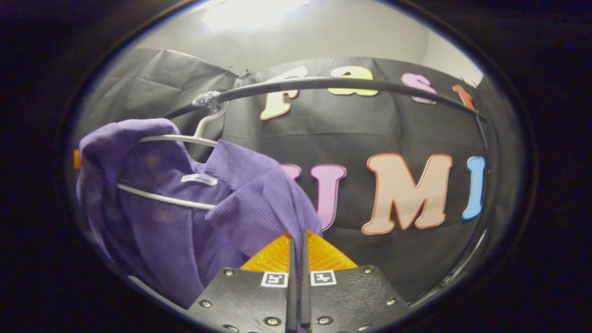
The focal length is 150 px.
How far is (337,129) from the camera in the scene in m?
0.510

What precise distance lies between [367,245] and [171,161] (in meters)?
0.584

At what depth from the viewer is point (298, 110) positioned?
1.911ft

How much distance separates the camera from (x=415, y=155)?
38.7 cm

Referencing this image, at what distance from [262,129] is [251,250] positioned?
60.3 cm

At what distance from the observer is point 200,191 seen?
0.569ft

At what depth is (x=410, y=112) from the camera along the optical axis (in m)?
0.415

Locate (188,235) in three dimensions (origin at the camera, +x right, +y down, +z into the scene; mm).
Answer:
(-141, 95, 134)

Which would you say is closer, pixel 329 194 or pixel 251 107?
pixel 329 194

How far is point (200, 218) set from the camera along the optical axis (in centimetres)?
15.5

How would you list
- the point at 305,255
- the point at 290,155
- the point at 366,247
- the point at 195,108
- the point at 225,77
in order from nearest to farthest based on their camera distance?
the point at 305,255, the point at 195,108, the point at 366,247, the point at 290,155, the point at 225,77

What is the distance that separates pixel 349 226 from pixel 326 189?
0.556 ft

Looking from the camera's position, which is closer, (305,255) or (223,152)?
(305,255)

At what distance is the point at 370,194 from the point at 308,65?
0.785 m

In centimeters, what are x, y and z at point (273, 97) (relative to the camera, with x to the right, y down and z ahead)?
(-11.8, -40.1, 64.0)

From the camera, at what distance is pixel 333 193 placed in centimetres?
48.1

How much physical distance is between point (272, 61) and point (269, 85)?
0.838 metres

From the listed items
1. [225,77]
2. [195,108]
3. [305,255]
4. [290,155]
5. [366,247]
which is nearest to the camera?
[305,255]

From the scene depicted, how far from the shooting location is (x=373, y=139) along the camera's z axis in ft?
1.486

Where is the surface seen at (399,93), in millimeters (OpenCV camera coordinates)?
(134, -114, 135)

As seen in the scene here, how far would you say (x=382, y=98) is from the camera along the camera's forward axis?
1.527 feet

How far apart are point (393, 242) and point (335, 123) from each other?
537 millimetres

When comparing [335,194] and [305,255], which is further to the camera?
[335,194]
